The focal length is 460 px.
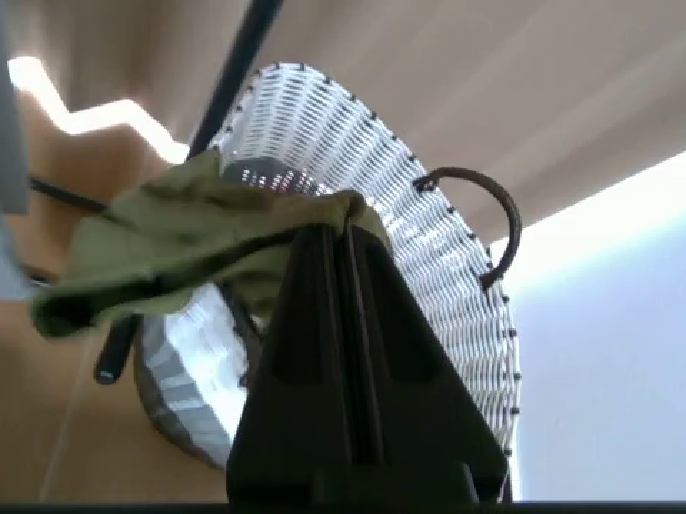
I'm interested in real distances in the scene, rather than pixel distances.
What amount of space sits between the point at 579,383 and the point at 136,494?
30.51 inches

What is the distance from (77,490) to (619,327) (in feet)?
2.97

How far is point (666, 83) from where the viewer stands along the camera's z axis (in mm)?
714

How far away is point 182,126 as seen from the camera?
831 mm

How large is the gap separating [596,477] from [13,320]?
0.98 m

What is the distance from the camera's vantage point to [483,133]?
86.4cm

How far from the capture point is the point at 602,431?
2.697 ft

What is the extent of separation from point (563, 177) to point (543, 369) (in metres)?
0.38

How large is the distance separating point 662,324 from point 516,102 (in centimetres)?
42.7

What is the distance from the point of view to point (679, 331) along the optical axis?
762mm

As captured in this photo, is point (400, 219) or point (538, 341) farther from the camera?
point (538, 341)

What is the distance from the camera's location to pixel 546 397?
91.1cm

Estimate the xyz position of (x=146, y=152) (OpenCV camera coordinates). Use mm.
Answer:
(-363, -194, 825)

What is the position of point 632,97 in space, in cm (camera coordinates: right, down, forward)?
(44.6, -24.7, 75.3)

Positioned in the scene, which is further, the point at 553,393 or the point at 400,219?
the point at 553,393

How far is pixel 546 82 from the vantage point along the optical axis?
2.428ft

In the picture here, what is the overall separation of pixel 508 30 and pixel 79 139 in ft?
2.29

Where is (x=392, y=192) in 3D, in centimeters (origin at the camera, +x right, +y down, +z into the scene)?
(6.2, -8.4, 60.9)

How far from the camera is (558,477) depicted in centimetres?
86.4

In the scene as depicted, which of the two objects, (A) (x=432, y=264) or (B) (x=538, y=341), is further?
(B) (x=538, y=341)

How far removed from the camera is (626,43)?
0.67 m
